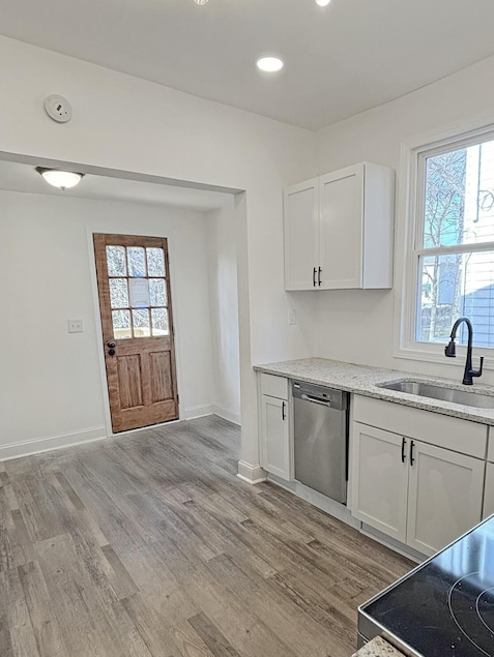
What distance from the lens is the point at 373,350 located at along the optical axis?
10.2 feet

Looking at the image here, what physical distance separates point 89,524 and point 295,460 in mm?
1447

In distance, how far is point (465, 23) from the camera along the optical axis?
208cm

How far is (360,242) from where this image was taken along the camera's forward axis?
2789 millimetres

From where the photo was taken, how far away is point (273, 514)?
2.82 meters

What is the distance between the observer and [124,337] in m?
4.79

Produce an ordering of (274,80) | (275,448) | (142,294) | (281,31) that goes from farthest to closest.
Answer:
(142,294) > (275,448) > (274,80) > (281,31)

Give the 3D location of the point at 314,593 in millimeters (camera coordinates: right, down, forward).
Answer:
(338, 1331, 2028)

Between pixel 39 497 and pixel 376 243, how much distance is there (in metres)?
3.09

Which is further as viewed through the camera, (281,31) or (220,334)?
(220,334)

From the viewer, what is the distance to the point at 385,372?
292 centimetres

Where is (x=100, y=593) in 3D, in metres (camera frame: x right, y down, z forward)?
(-0.74, 1.36, 2.15)

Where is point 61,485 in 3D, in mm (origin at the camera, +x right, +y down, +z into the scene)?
(-1485, 1280, 3484)

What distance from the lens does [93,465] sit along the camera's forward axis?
3.89 meters

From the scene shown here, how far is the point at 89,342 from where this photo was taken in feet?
15.0

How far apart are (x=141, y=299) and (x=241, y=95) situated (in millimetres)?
2579

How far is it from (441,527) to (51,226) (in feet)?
13.7

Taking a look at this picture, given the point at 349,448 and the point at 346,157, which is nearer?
the point at 349,448

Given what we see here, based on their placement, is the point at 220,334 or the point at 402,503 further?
the point at 220,334

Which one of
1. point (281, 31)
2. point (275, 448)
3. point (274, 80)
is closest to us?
point (281, 31)

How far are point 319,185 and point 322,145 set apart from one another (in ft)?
2.15

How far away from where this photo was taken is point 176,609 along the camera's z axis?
1989mm

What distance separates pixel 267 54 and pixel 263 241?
1.20 meters
